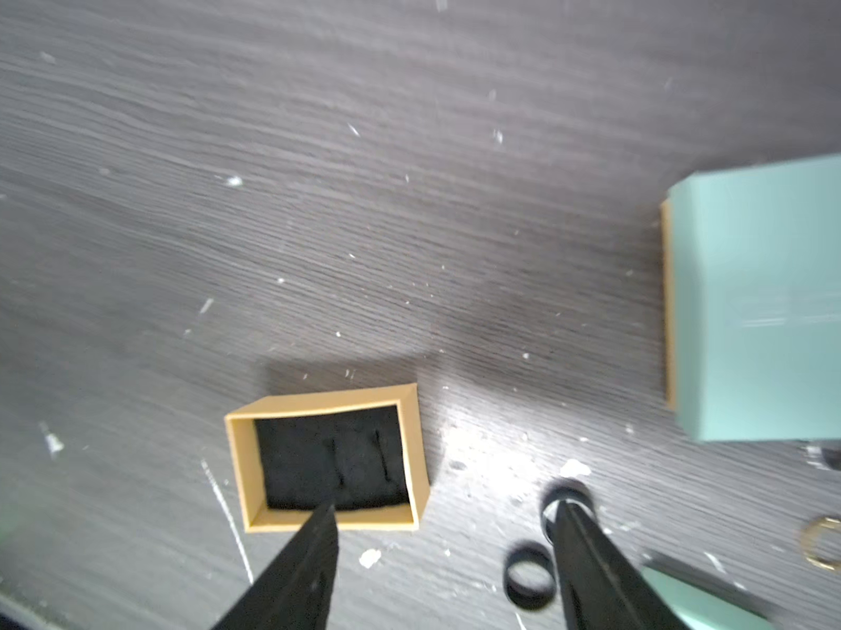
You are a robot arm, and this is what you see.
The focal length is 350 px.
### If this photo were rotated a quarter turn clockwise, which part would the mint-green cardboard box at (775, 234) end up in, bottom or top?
bottom

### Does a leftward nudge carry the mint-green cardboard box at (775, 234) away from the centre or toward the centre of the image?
toward the centre

